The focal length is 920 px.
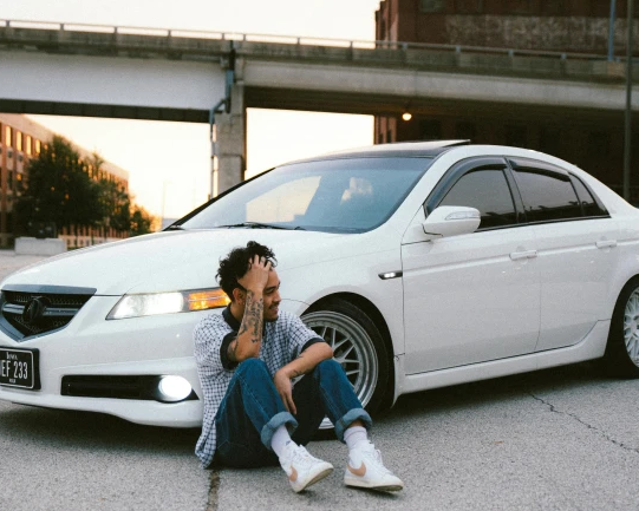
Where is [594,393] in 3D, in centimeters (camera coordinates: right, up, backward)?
(184, -93, -612)

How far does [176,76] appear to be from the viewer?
123 feet

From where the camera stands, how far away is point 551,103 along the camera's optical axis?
40.4 m

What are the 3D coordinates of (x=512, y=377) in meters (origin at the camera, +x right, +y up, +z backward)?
(1.45, -0.92, -6.91)

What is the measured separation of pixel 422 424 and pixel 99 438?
5.83ft

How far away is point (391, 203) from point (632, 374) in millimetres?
2543

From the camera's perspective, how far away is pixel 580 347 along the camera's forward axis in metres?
6.19

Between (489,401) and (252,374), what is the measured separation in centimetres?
253

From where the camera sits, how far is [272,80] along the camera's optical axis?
38220 mm

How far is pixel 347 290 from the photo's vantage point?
474 centimetres

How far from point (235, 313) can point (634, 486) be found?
1872 mm

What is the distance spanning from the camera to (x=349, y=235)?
4960mm

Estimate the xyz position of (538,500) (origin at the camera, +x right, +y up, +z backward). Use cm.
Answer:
(88, -99, -367)

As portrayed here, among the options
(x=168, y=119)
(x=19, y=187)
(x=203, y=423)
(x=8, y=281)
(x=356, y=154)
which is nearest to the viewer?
(x=203, y=423)

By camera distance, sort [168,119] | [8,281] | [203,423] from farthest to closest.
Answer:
[168,119] > [8,281] > [203,423]

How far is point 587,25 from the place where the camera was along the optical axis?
58.1 m

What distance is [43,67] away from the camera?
36.6 meters

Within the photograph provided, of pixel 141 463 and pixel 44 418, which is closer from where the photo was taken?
pixel 141 463

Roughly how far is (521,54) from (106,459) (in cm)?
5535

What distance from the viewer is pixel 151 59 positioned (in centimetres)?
3674

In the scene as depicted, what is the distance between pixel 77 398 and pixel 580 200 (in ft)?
12.5

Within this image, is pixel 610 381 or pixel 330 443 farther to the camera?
pixel 610 381

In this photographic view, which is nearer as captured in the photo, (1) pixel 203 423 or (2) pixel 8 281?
(1) pixel 203 423
